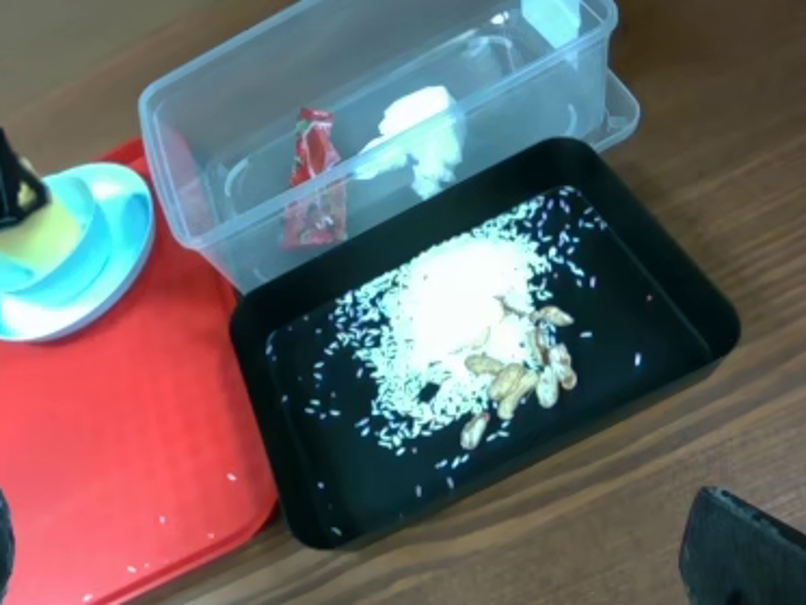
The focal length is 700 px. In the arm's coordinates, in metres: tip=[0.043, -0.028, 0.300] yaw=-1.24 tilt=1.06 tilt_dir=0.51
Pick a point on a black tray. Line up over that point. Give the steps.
Black tray: pixel (677, 307)
Going straight down, the gripper lands: below the image
Error right in the image ≈ 0.108 m
Error up in the image ≈ 0.188 m
Image right, in the arm's axes = (cos(yaw), sin(yaw)) = (cos(-1.24), sin(-1.24)) = (0.325, -0.946)
Image up, in the arm's axes = (-sin(yaw), cos(yaw)) = (0.946, 0.325)
Move = error right * image right + error up * image up = 0.108 * (0.325, -0.946) + 0.188 * (0.946, 0.325) = (0.213, -0.041) m
New position = tip + move = (0.043, -0.028) + (0.213, -0.041) = (0.256, -0.069) m
Length of the move = sqrt(0.213^2 + (-0.041)^2) = 0.217 m
Already lined up (within 0.02 m)? 0.217 >= 0.02, so no
